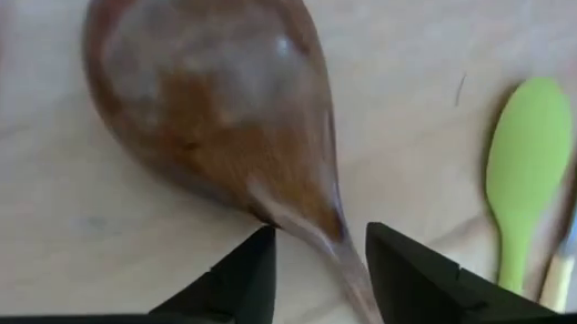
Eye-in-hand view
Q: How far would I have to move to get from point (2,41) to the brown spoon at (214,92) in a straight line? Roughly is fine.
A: 0.05 m
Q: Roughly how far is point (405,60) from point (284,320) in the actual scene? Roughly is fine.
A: 0.10 m
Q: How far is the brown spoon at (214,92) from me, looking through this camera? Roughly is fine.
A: 0.10 m
